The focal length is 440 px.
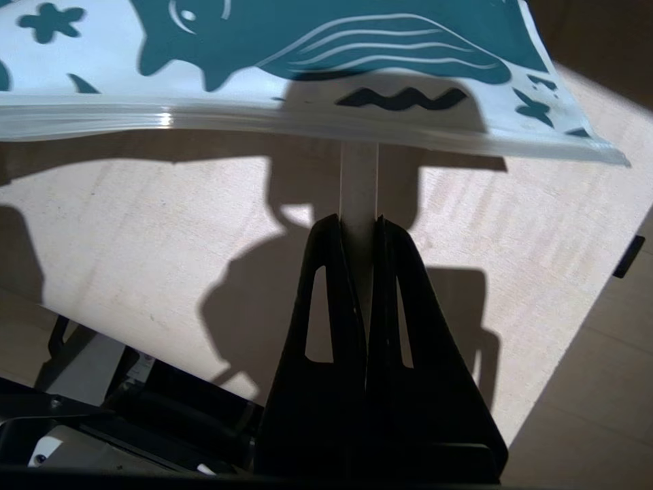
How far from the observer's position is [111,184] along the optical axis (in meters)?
0.19

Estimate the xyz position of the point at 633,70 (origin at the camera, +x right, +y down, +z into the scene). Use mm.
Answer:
(127, -72, 182)

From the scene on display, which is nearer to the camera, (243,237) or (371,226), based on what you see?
(371,226)

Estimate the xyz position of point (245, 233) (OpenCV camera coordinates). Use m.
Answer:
(-0.036, -0.005, 0.195)

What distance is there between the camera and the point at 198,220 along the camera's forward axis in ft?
0.64

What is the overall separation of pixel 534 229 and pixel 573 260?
2.3 cm

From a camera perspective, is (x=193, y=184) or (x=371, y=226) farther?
(x=193, y=184)

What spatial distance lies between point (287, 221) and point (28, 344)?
109.2 centimetres

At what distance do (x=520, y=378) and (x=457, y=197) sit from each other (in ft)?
0.29

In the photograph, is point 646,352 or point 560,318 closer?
point 560,318

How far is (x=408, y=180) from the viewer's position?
190 millimetres

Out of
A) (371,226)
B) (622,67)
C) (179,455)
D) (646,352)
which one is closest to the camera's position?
(371,226)

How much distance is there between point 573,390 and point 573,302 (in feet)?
3.12

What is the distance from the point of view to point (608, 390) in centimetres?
97.9

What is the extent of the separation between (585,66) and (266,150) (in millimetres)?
137

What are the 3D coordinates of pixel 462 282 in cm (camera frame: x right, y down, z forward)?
(6.0, 1.7, 19.7)

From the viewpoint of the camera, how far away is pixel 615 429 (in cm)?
99.5

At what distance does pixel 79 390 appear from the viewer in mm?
739

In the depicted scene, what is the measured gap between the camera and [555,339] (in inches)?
7.87

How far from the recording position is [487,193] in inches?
7.51

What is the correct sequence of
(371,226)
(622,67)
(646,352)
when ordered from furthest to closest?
(646,352), (622,67), (371,226)

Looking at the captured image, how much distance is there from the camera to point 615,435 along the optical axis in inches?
39.30

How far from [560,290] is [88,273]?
0.21m
